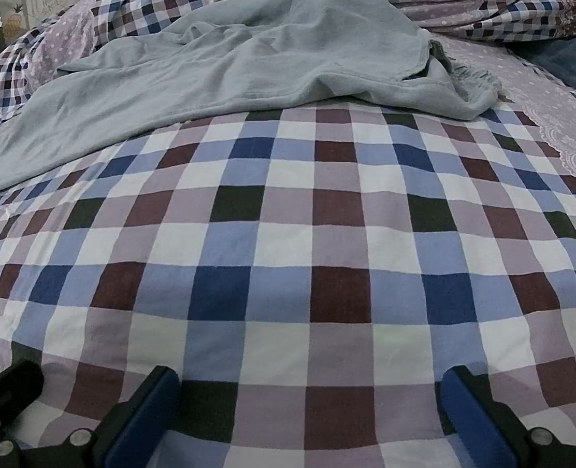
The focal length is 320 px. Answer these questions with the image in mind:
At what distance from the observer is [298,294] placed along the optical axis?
122mm

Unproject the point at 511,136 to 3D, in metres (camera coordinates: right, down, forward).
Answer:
(0.190, -0.093, 0.219)

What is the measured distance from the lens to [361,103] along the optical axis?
9.15 inches

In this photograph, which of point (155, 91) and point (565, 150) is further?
point (155, 91)

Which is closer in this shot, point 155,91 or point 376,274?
point 376,274

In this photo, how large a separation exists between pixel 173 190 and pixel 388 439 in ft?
0.51

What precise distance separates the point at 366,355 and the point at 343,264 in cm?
4.1

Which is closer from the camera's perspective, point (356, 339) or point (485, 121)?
point (356, 339)

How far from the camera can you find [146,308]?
0.12 metres

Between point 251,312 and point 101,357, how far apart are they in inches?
2.57

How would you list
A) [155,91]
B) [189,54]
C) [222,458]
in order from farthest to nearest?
[189,54], [155,91], [222,458]

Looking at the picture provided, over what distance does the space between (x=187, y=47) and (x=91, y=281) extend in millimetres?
418

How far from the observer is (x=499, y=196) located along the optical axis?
16.5 centimetres

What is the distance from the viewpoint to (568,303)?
0.360 feet

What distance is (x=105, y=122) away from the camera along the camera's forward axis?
271 millimetres

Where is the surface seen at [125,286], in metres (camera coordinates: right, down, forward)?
(-0.072, 0.021, 0.127)

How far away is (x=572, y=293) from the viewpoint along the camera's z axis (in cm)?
11.3

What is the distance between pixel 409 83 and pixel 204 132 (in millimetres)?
164

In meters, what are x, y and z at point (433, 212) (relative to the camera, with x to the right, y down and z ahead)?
(0.075, -0.013, 0.154)

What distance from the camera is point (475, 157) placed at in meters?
0.19

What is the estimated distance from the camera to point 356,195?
16.0 cm

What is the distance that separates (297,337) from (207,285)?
0.04 metres

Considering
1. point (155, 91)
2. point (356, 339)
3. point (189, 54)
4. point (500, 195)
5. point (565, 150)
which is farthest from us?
point (189, 54)
